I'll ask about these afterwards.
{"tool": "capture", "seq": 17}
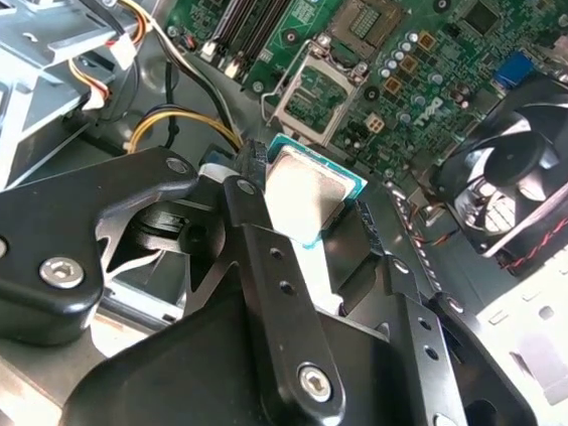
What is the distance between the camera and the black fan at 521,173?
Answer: The black fan at 521,173 sits about 22.0cm away.
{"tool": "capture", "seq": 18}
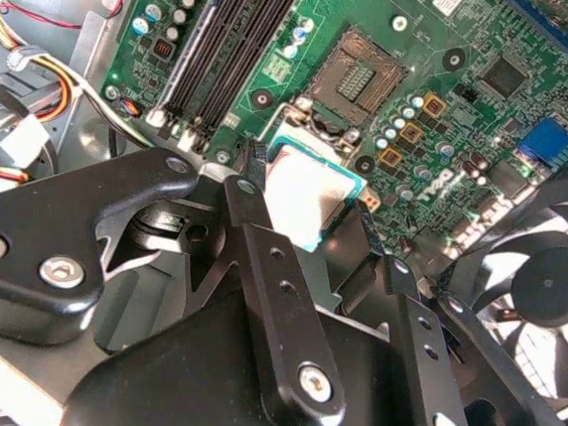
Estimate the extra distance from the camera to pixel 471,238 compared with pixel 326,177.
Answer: It's 12.1cm deeper.
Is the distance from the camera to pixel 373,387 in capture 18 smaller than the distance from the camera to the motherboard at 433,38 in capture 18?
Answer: yes
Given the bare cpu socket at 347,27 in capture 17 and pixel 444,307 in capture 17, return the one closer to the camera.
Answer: Pixel 444,307 in capture 17 is closest.
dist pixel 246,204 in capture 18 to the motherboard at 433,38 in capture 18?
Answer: It's about 16.3cm.
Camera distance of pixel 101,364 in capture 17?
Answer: 6.1cm from the camera.
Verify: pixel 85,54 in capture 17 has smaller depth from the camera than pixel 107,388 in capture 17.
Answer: no
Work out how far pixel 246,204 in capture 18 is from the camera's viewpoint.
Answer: 10.6cm, roughly.
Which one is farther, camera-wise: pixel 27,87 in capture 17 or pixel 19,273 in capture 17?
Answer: Probably pixel 27,87 in capture 17.
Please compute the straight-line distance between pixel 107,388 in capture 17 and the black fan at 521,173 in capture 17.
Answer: Approximately 23.0cm.
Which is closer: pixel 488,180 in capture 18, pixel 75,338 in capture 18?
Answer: That would be pixel 75,338 in capture 18.
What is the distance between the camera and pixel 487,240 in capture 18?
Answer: Roughly 21.4cm.
